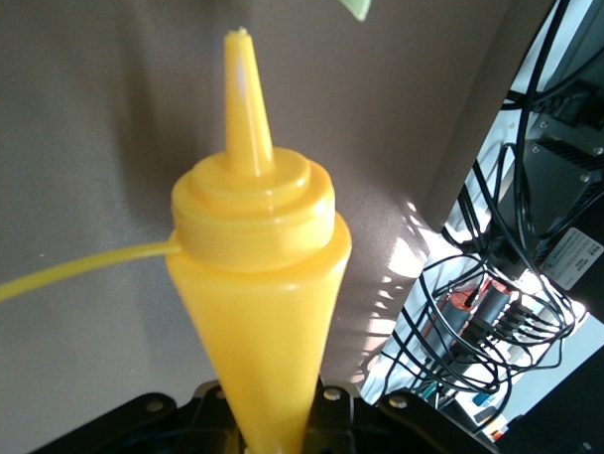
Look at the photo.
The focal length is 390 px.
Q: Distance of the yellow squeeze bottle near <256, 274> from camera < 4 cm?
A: No.
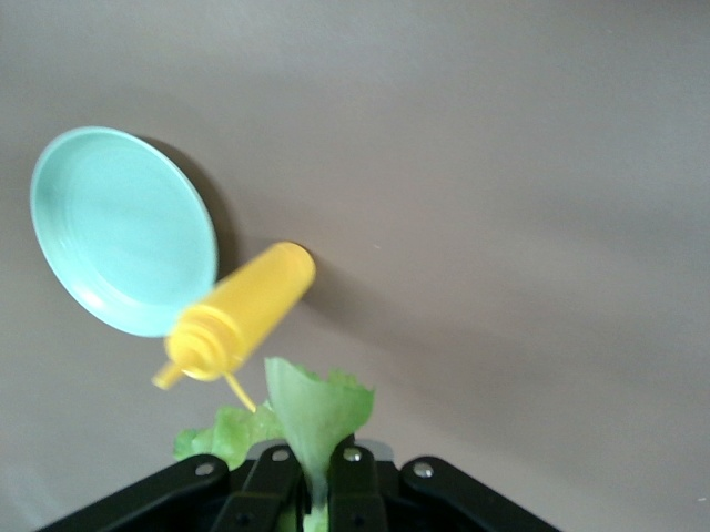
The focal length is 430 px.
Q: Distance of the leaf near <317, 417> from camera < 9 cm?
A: No.
